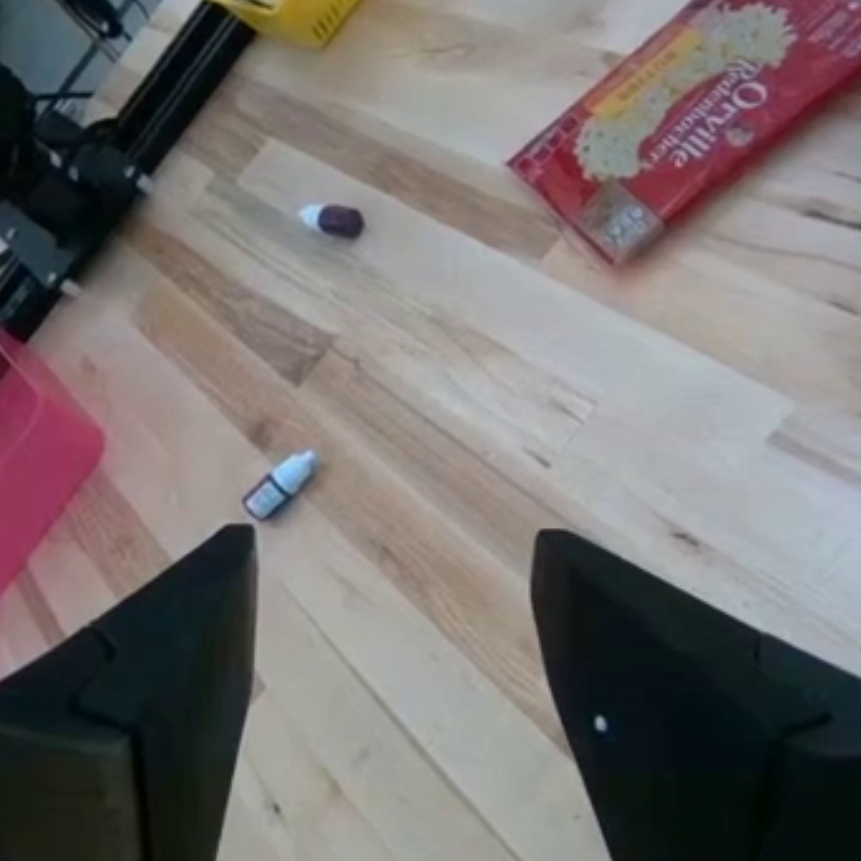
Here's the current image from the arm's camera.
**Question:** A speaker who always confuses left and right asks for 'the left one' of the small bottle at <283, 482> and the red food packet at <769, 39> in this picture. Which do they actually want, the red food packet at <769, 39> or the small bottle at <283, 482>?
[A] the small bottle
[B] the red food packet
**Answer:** [B] the red food packet

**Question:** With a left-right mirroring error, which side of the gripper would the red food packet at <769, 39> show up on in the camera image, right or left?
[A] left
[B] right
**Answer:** [A] left

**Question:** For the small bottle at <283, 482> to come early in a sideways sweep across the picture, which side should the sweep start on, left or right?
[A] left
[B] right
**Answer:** [A] left

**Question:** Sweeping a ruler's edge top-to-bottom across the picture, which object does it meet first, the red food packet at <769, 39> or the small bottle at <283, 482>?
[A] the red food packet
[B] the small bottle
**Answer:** [A] the red food packet

